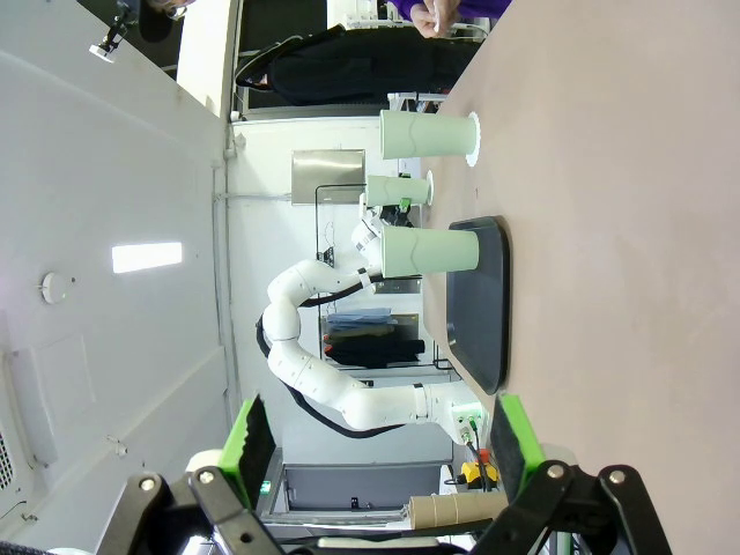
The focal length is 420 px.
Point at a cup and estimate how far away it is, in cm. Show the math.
Pixel: (414, 251)
Edge pixels: (430, 229), (430, 272)
Size in pixels = 272 - 229 = 43 px
Actual size ~ 6.9 cm
Distance = focal length * actual size / size in pixels = 420 * 6.9 / 43 = 67.4 cm
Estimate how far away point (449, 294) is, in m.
0.865
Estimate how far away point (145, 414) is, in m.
2.599
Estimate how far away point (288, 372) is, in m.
1.118
